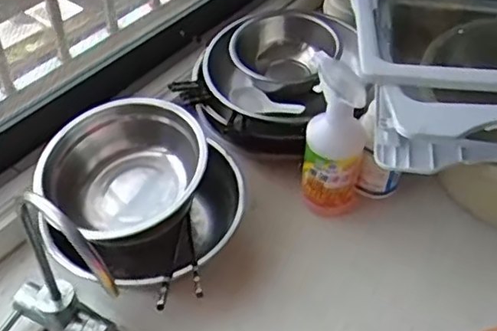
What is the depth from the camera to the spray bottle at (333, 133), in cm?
72.1
